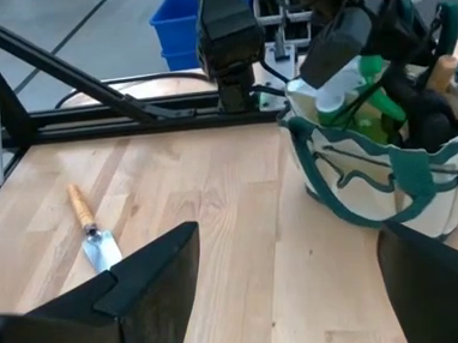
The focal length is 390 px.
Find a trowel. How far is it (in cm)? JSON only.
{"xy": [98, 245], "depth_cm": 45.4}
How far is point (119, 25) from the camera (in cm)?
327.6
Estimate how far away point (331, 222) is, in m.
0.425
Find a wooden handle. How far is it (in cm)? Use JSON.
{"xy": [445, 67], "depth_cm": 30.8}
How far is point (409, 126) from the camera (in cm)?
32.5
